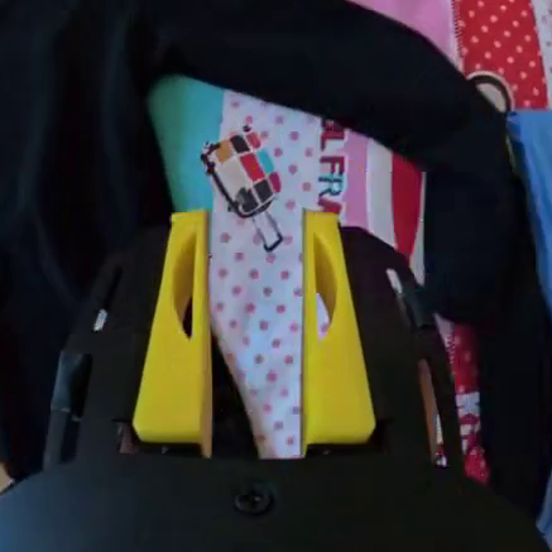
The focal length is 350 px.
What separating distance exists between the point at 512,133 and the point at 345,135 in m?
0.17

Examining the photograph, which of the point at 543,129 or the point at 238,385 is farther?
the point at 238,385

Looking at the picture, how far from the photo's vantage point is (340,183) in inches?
13.99

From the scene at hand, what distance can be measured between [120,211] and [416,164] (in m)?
0.32

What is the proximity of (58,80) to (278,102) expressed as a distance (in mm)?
266

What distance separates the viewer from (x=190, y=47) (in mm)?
325

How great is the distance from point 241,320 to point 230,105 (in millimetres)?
232

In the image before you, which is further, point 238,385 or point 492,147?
point 238,385

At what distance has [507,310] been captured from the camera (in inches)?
11.09

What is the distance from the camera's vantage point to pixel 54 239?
0.35 metres

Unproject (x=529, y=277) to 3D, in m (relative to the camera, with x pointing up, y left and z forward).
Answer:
(-0.008, -0.218, 0.263)

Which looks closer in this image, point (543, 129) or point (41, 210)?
point (543, 129)

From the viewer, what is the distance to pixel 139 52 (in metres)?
0.33

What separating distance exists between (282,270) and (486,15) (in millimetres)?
404

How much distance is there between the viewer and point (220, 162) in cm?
35.6

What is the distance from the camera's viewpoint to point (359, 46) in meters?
0.30

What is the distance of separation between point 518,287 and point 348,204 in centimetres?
18.4

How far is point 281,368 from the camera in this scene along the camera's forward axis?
37.4cm

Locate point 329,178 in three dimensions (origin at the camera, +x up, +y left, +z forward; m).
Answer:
(0.099, -0.056, 0.356)

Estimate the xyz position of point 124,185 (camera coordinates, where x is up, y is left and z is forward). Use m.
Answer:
(0.095, 0.163, 0.347)

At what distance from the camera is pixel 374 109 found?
0.31 meters
